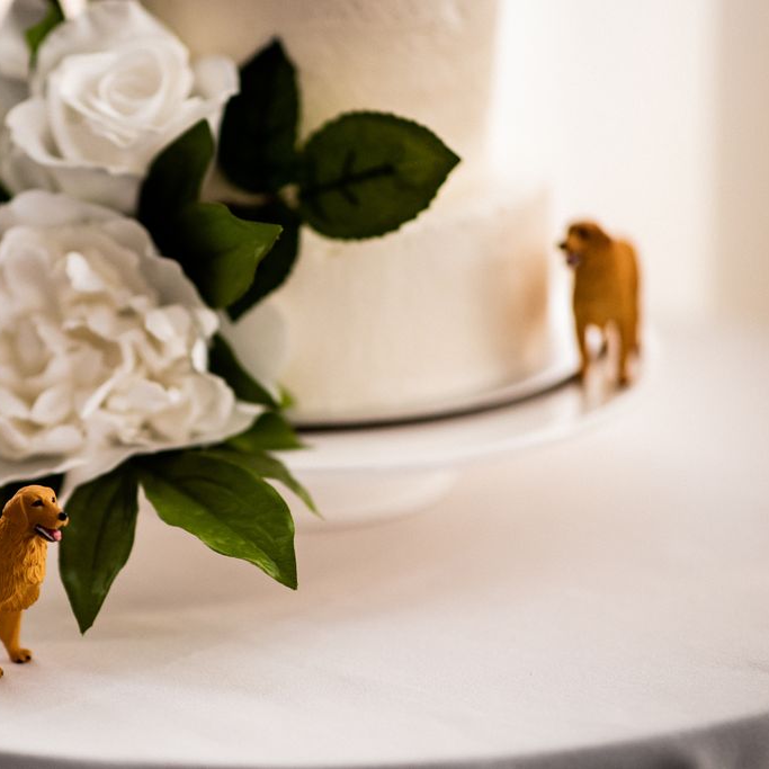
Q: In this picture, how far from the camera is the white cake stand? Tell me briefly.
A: 63.8 cm, roughly.
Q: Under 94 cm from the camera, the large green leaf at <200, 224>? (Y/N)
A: Y.
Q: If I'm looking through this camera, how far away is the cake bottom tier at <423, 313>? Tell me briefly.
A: It's 67.8 cm away.
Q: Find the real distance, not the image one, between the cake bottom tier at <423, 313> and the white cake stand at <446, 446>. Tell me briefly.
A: That's roughly 6.2 cm.
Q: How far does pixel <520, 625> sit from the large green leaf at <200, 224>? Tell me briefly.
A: About 16.8 cm apart.
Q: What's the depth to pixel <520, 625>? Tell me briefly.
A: It's about 60.6 cm away.
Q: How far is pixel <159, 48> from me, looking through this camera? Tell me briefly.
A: 61.3 cm, roughly.
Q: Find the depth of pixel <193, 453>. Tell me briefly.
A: Depth: 60.9 cm.
